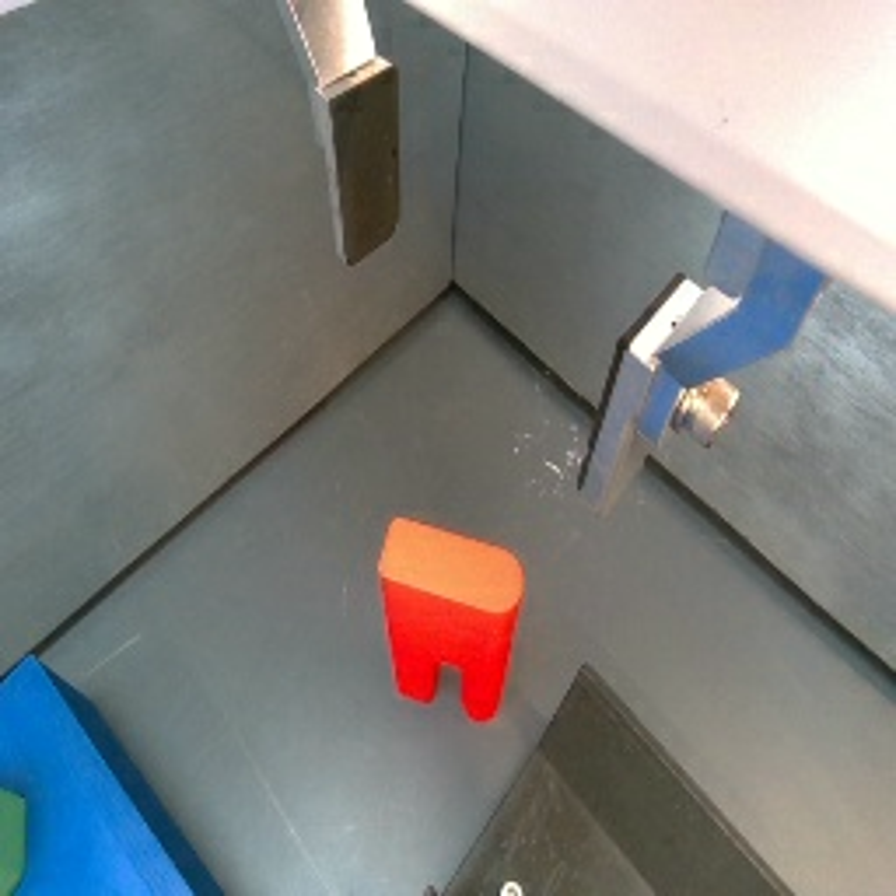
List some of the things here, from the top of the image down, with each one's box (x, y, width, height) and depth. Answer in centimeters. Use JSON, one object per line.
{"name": "red toy block", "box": [378, 518, 147, 203], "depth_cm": 19.7}
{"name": "blue box", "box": [0, 658, 220, 238], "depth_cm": 20.8}
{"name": "dark gray metal tray", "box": [444, 665, 347, 231], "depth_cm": 24.6}

